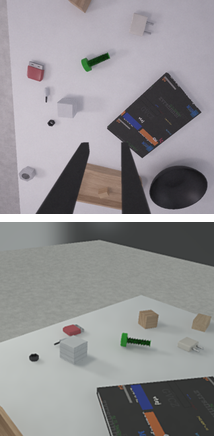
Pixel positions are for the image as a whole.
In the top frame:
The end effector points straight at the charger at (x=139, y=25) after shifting 2.1 inches right and 4.2 inches up.
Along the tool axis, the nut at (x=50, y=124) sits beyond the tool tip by 10.4 inches.
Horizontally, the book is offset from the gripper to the right.
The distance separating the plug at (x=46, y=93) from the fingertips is 12.6 inches.
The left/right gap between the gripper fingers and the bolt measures 1.9 inches left.
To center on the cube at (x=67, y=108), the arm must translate left.
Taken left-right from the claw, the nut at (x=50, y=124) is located 7.3 inches left.
